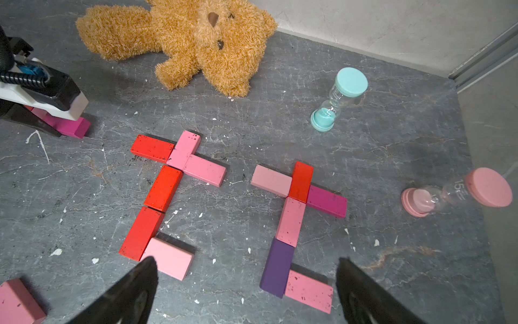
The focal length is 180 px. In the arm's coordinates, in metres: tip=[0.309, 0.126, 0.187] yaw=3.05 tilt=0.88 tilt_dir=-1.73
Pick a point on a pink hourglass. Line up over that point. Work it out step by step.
Pink hourglass: at (453, 191)
Going straight down, the gripper lands at: (239, 254)
Error right in the image ≈ 0.270 m
Error up in the image ≈ 0.073 m
Image right, in the arm's axes = (cos(yaw), sin(yaw)) = (cos(3.05), sin(3.05)) = (-0.996, 0.091)
Image up, in the arm's axes = (-sin(yaw), cos(yaw)) = (-0.091, -0.996)
Move = error right × image right + error up × image up = 0.270 × (-0.996, 0.091) + 0.073 × (-0.091, -0.996) = (-0.276, -0.048) m
Target = tip + move = (0.309, 0.126) + (-0.276, -0.048) = (0.033, 0.078) m
Distance to move = √((-0.276)² + (-0.048)²) = 0.280 m
Lined up before moving (within 0.02 m)? 0.280 ≥ 0.02, so no
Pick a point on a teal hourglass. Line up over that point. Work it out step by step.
Teal hourglass: at (336, 97)
Going straight down, the gripper lands at: (239, 254)
Error right in the image ≈ 0.136 m
Error up in the image ≈ 0.201 m
Image right, in the arm's axes = (cos(yaw), sin(yaw)) = (cos(3.05), sin(3.05)) = (-0.996, 0.091)
Image up, in the arm's axes = (-sin(yaw), cos(yaw)) = (-0.091, -0.996)
Move = error right × image right + error up × image up = 0.136 × (-0.996, 0.091) + 0.201 × (-0.091, -0.996) = (-0.154, -0.188) m
Target = tip + move = (0.309, 0.126) + (-0.154, -0.188) = (0.155, -0.062) m
Distance to move = √((-0.154)² + (-0.188)²) = 0.243 m
Lined up before moving (within 0.02 m)? 0.243 ≥ 0.02, so no
